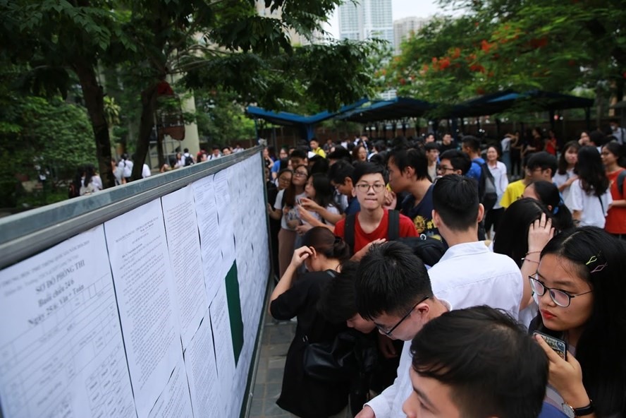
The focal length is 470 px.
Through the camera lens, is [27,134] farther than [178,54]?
Yes

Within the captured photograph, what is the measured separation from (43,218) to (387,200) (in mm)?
3138

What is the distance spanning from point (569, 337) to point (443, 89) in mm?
15119

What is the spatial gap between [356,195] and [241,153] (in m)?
1.09

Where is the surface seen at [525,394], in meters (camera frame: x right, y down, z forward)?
(0.47, 0.41, 1.04)

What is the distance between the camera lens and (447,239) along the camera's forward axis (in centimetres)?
221

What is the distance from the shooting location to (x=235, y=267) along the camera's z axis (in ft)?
10.1

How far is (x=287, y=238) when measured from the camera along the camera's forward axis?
5.09m

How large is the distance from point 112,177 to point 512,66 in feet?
30.1

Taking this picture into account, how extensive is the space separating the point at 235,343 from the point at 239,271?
54 centimetres

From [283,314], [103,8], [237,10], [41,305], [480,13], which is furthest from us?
[480,13]

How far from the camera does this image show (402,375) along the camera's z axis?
5.63ft

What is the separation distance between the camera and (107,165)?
17.5 ft

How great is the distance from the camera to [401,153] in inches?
143

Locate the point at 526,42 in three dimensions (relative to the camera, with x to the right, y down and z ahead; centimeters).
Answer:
(447, -348, 973)

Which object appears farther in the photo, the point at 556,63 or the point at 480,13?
the point at 480,13

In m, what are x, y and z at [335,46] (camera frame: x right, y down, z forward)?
(0.25, -1.80, 5.17)

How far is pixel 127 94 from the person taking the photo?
2388 cm

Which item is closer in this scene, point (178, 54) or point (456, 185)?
point (456, 185)

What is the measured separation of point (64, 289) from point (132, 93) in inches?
914

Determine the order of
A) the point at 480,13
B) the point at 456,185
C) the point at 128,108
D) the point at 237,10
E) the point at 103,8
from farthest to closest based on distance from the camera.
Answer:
the point at 128,108 > the point at 480,13 > the point at 237,10 > the point at 103,8 > the point at 456,185

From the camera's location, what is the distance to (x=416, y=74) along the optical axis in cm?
2131

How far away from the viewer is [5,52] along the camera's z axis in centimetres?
404
